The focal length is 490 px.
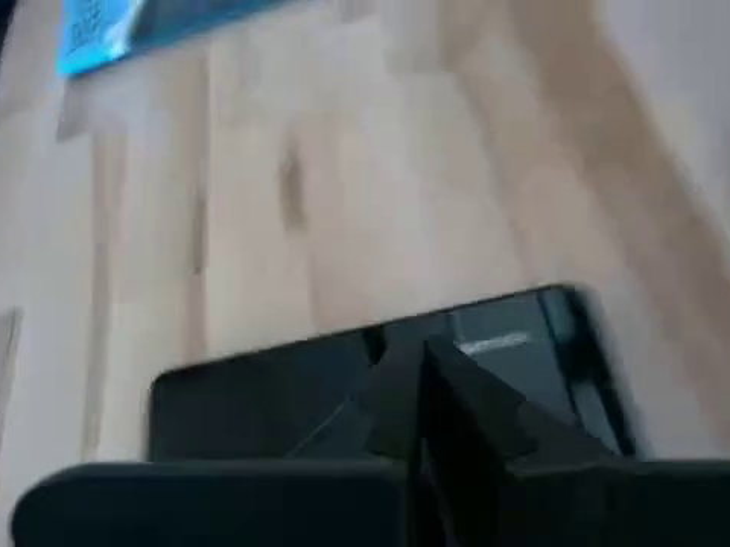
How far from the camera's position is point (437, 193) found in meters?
0.18

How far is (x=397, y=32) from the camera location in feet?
0.74

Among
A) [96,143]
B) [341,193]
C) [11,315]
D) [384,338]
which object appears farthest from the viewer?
[96,143]

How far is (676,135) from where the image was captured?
0.17 metres

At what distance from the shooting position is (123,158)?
0.24 metres

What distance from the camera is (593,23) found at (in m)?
0.20

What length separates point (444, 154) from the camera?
19.0 cm

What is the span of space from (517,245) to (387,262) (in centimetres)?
4.6

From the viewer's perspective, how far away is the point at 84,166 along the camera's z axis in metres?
0.25

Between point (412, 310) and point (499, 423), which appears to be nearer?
point (499, 423)

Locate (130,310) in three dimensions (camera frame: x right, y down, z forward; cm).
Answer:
(-9.5, 1.5, 20.1)

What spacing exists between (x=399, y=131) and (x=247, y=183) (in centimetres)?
6.8

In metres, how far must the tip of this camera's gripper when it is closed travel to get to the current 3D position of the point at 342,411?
0.04

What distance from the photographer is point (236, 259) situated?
0.20m

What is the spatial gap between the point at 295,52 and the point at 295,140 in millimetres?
54

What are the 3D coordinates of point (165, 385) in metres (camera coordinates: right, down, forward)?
(-0.072, 0.040, 0.179)

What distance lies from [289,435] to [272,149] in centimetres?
12.2

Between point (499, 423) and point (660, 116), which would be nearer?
point (499, 423)

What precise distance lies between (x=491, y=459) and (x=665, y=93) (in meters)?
0.17

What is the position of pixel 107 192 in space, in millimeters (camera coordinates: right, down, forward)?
(-121, -38, 234)

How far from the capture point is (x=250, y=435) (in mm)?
161

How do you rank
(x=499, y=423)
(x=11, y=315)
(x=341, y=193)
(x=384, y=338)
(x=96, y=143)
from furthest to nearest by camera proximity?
(x=96, y=143)
(x=11, y=315)
(x=341, y=193)
(x=384, y=338)
(x=499, y=423)

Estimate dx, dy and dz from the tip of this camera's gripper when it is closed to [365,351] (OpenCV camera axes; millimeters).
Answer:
(-13, 6, 53)

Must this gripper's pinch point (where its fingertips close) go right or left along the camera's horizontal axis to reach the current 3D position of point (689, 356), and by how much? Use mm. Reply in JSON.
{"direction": "right", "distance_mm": 80}

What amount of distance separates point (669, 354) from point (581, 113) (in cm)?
9.3

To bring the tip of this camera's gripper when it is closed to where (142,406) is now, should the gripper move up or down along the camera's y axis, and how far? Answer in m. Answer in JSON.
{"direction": "down", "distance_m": 0.029}
